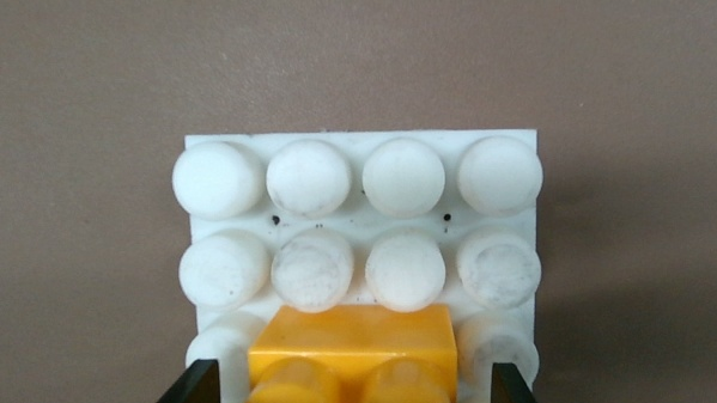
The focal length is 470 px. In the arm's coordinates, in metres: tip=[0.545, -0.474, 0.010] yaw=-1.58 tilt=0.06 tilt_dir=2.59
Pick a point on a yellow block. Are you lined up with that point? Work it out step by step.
Yellow block: pixel (363, 376)
Where the gripper would land: (357, 371)
Error right in the image ≈ 0.004 m
Error up in the image ≈ 0.009 m
Image right, in the arm's axes = (cos(yaw), sin(yaw)) = (cos(-1.58), sin(-1.58)) = (-0.009, -1.000)
Image up, in the arm's axes = (-sin(yaw), cos(yaw)) = (1.000, -0.009)
Move = error right × image right + error up × image up = 0.004 × (-0.009, -1.000) + 0.009 × (1.000, -0.009) = (0.009, -0.004) m
New position = tip + move = (0.545, -0.474) + (0.009, -0.004) = (0.554, -0.478) m
Length of the move = √(0.009² + (-0.004)²) = 0.010 m
Lined up (within 0.02 m)? 0.010 < 0.02, so yes
